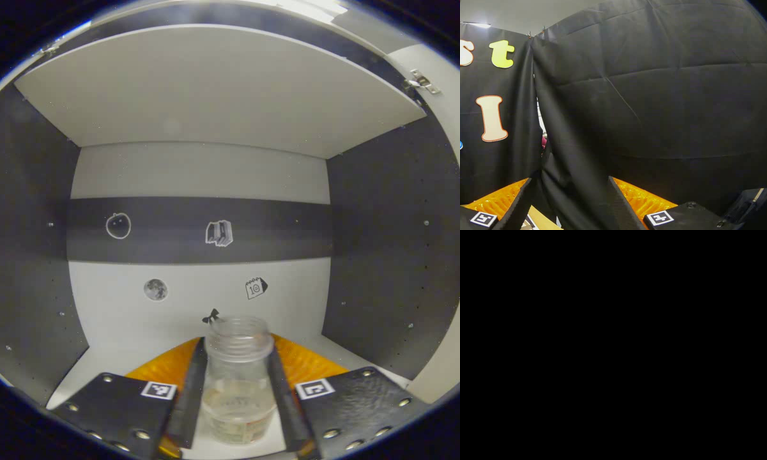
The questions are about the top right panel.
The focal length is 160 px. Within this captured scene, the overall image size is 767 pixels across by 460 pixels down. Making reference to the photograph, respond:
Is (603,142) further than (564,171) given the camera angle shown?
No

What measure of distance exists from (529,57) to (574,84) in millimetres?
606

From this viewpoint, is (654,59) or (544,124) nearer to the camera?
(654,59)

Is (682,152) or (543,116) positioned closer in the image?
(682,152)

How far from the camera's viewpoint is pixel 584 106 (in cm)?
70.4

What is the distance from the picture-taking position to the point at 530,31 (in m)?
1.06

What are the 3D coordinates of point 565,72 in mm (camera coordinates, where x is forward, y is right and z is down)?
(769, -255, -267)

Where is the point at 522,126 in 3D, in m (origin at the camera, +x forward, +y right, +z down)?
(0.854, -0.594, 0.087)

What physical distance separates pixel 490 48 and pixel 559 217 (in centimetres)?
148.5

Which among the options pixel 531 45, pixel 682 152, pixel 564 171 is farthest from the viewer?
pixel 531 45

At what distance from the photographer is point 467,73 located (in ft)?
1.75

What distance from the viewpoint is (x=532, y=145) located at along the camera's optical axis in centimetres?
88.6

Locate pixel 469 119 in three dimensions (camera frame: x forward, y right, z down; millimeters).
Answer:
(533, -755, 28)

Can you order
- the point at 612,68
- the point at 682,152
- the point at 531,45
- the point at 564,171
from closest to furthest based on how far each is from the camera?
the point at 682,152, the point at 612,68, the point at 564,171, the point at 531,45

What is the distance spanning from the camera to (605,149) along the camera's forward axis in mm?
668

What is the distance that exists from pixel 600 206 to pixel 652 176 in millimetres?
370

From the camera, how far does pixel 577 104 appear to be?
72.7 cm

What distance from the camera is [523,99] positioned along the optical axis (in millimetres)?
891

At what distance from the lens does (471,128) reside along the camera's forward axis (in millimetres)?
534

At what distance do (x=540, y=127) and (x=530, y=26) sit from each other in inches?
43.45

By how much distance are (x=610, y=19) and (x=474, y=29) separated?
36.52 inches

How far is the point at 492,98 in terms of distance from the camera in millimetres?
692

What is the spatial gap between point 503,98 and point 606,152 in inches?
29.04
